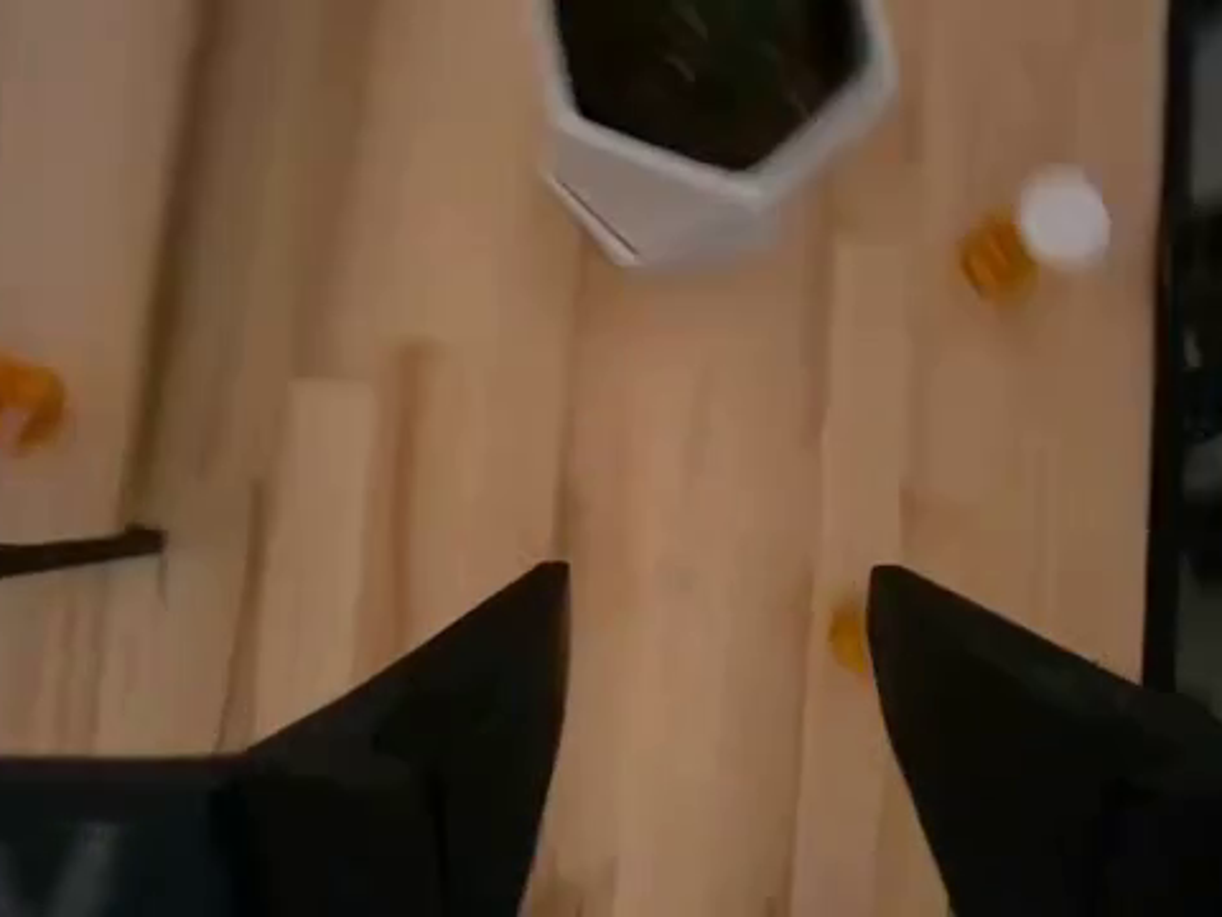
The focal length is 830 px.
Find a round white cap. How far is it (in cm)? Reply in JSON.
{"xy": [1065, 220], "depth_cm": 39.9}
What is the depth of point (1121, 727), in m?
0.065
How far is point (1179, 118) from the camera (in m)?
0.486
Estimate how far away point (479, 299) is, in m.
0.420
